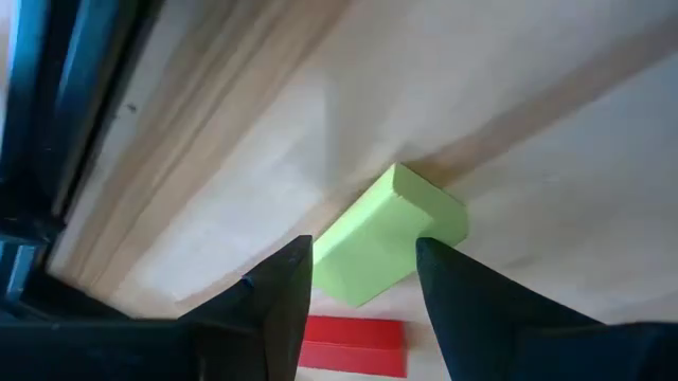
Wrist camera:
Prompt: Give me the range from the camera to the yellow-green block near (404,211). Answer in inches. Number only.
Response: 4.0

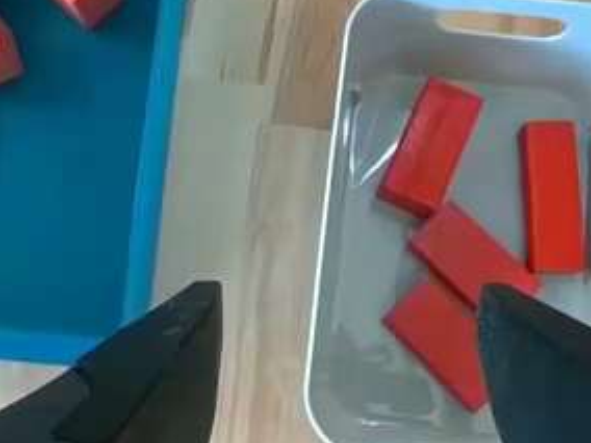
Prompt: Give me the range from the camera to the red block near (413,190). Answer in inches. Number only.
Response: 12.5

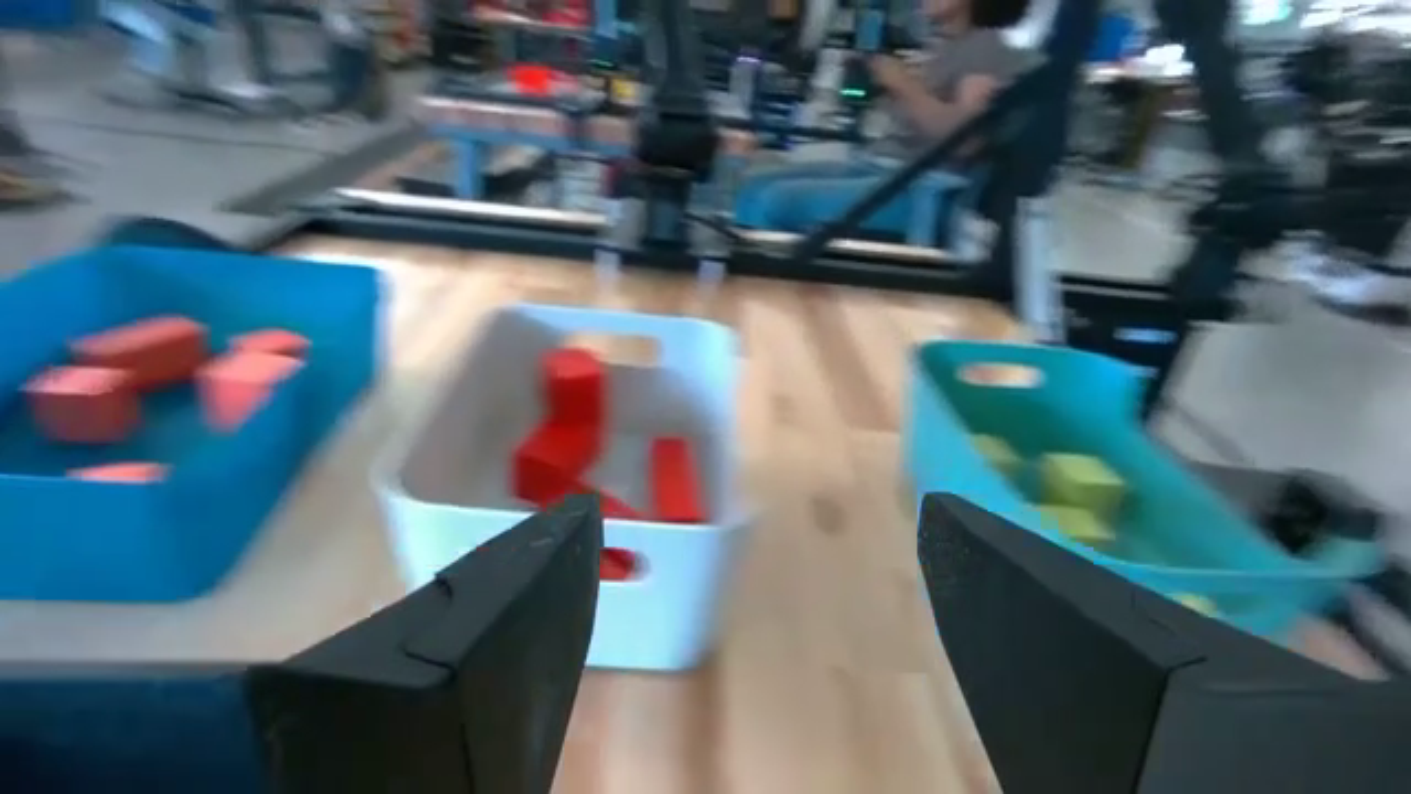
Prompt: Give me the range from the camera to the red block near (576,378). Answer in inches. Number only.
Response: 14.8

